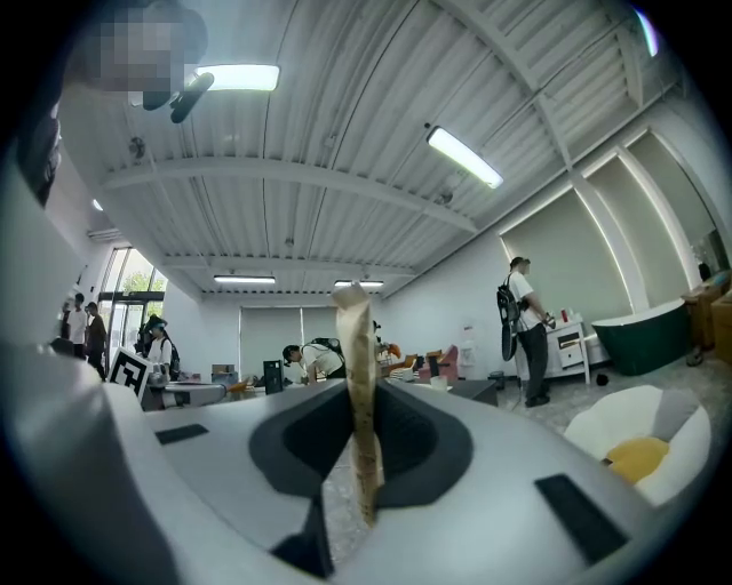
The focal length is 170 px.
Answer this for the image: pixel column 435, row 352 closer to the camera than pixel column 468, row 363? No.
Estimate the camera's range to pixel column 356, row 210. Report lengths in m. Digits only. 2.37
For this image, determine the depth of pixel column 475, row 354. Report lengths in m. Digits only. 2.76
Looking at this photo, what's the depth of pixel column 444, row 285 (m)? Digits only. 3.89
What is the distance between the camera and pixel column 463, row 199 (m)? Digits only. 2.37
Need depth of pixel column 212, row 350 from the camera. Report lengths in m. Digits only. 3.48
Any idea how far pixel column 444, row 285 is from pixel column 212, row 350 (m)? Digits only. 6.13
